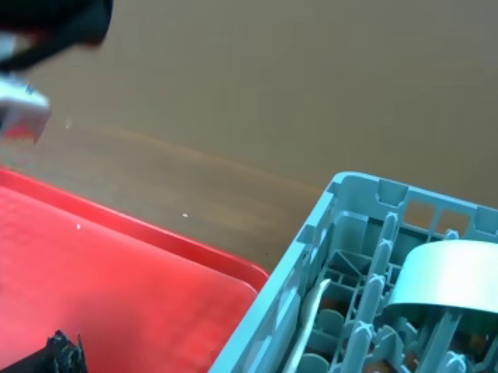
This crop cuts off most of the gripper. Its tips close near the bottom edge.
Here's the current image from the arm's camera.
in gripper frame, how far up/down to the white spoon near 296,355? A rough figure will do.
down: 15 centimeters
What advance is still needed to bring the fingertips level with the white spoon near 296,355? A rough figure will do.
15 centimeters
